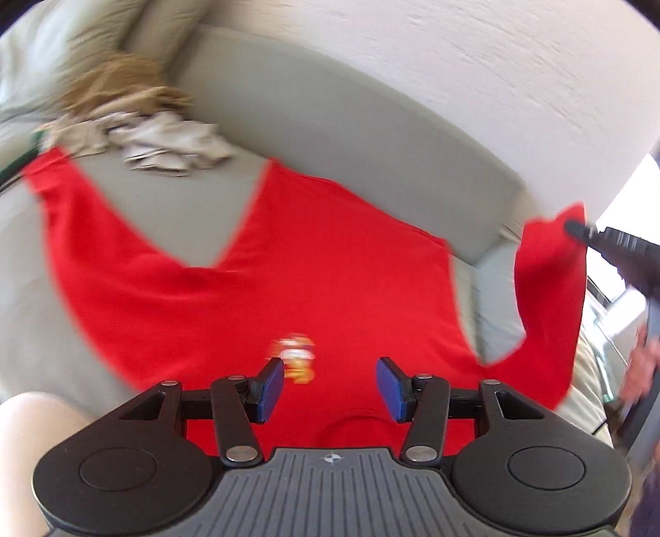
(1) Guess how far the grey sofa at (338, 123) is from the lens. In mm, please. Number only.
Solution: 586
(2) Please compare point (243, 410) and the red shirt at (330, 264) and say which is nearer to the camera.
Solution: point (243, 410)
(3) How far does the camera sit from point (393, 314) (mm)? Number only.
Solution: 414
